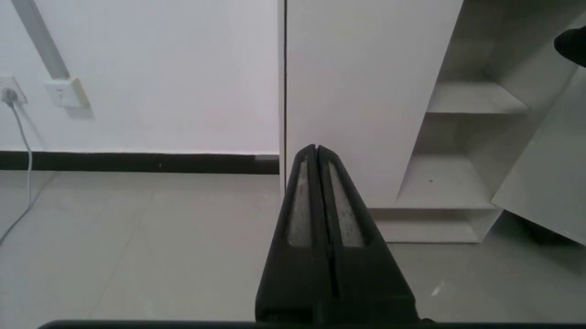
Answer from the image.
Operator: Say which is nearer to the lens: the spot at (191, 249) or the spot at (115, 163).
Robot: the spot at (191, 249)
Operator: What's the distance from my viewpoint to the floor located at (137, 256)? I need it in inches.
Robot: 28.7 inches
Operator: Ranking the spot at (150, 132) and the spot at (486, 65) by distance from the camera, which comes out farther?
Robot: the spot at (150, 132)
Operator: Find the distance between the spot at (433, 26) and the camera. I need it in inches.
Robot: 17.5 inches
